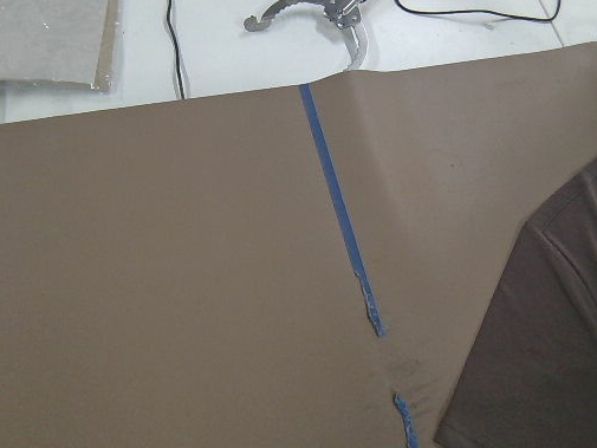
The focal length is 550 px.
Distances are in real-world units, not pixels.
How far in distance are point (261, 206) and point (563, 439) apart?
317 mm

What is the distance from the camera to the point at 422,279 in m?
0.480

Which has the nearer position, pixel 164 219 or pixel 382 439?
pixel 382 439

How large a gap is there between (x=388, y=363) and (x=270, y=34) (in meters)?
0.442

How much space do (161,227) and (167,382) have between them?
12.8 centimetres

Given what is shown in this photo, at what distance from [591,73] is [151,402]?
0.553 meters

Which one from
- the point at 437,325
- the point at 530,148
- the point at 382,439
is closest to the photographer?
the point at 382,439

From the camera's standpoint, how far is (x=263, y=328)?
45.0 cm

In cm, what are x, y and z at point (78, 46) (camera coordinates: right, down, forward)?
(-25.4, -20.5, 64.5)

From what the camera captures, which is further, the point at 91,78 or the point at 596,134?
the point at 91,78

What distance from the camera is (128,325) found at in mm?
441

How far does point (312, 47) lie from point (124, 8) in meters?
0.236

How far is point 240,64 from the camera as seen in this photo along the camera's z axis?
2.200 ft

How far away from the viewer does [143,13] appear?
68.6cm

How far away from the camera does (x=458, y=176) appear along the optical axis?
0.523 m

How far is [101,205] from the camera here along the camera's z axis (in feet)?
1.563

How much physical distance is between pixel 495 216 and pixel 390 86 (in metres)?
0.167

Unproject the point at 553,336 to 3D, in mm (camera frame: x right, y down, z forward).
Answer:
(223, 98, 471)

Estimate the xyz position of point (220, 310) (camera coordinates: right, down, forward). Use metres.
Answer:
(-0.063, 0.070, 0.452)

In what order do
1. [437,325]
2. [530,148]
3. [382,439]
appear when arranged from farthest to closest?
[530,148] > [437,325] > [382,439]

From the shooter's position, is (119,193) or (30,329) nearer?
(30,329)

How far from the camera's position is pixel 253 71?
0.668m

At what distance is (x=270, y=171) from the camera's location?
1.653 feet
